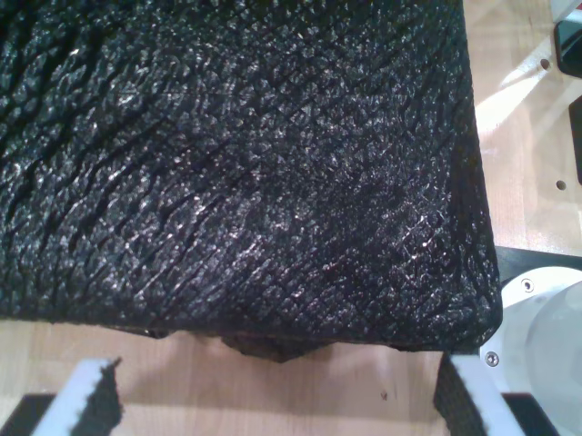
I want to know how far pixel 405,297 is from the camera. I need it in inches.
Looks like 9.5 inches.

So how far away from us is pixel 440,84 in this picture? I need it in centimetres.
About 29.8 centimetres.

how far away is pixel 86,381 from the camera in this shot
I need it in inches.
It's about 4.5 inches away.

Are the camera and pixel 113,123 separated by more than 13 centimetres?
Yes.

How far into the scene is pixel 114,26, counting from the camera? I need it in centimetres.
It's about 26.7 centimetres away.

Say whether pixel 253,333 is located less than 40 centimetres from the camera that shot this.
Yes.

